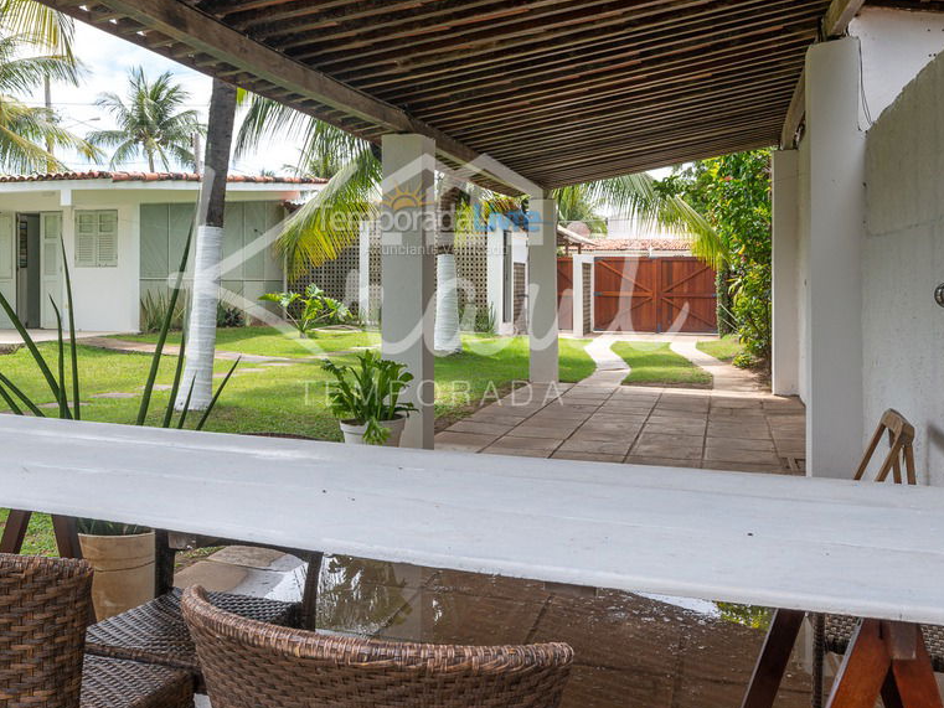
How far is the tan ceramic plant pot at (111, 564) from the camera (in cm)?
265.0
